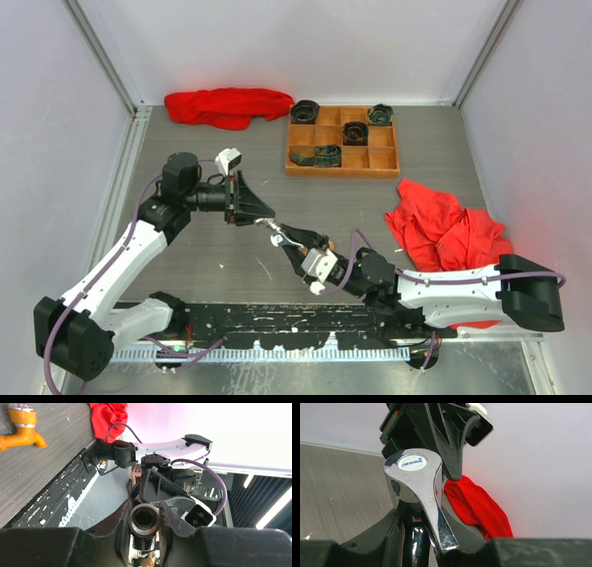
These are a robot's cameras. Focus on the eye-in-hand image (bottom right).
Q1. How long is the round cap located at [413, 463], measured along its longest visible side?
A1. 0.6 inches

